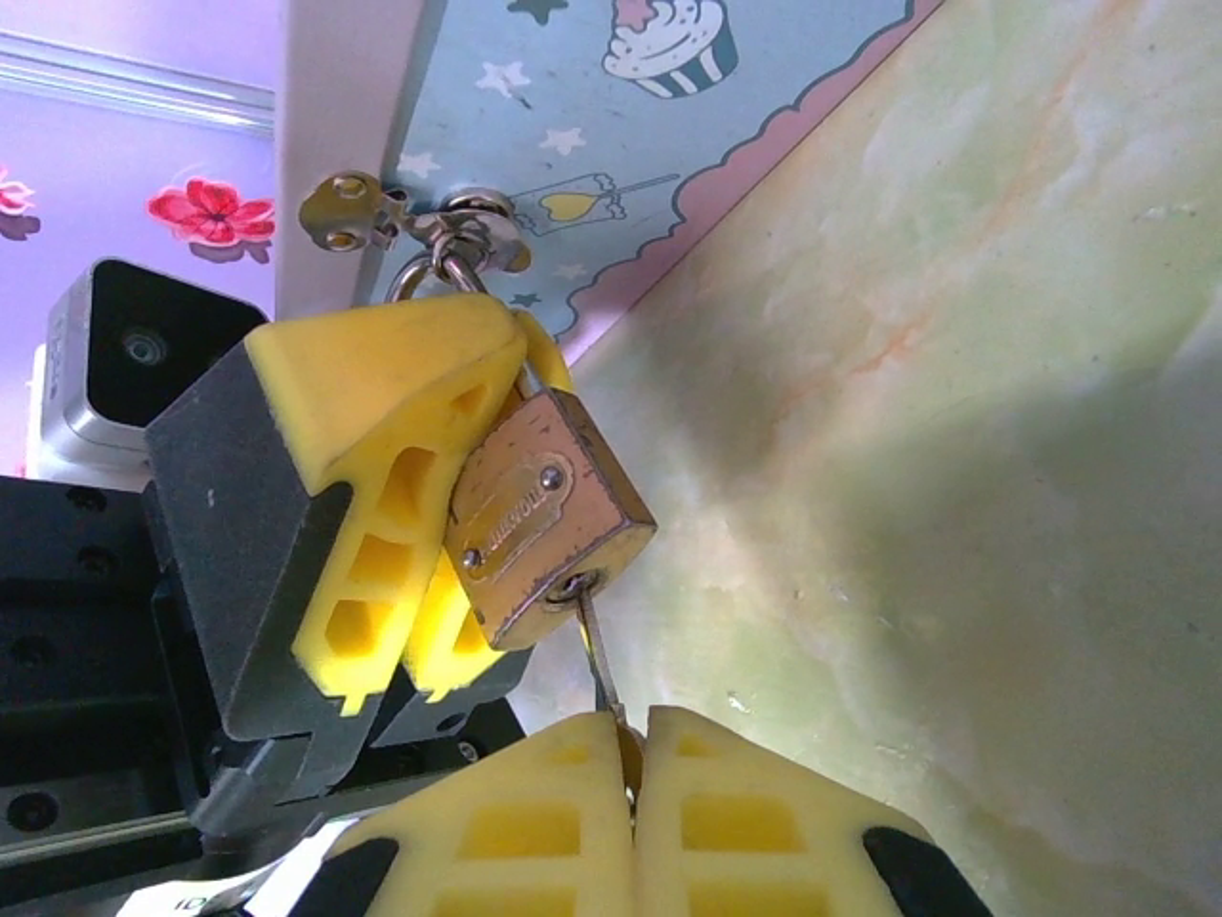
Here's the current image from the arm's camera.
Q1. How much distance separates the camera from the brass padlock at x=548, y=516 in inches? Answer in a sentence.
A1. That's 4.0 inches.

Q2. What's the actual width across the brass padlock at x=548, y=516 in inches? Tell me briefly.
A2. Probably around 1.1 inches.

